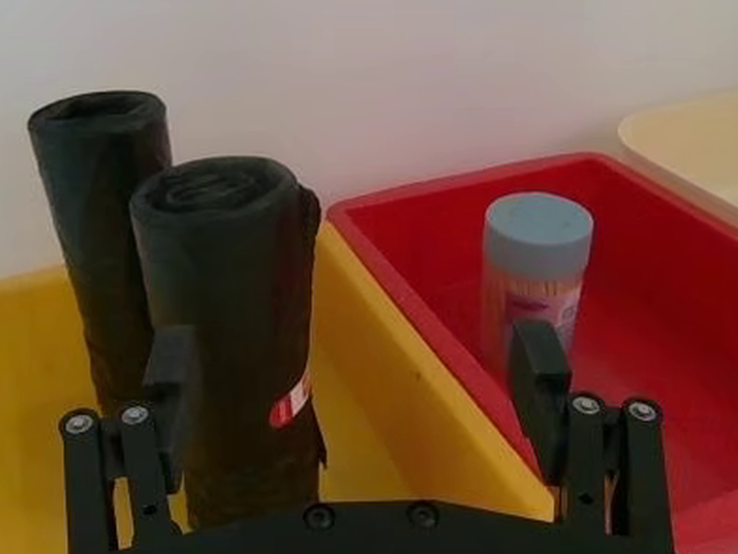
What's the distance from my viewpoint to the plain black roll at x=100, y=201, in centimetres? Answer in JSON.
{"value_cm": 25.8}
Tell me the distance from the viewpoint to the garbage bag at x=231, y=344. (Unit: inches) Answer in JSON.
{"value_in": 8.4}
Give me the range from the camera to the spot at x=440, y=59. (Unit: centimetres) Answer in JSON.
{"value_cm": 42.1}
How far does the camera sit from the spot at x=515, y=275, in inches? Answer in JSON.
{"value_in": 13.8}
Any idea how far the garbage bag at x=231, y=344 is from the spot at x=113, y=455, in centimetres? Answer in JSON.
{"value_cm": 7.1}
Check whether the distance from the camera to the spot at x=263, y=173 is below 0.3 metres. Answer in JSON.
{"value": true}
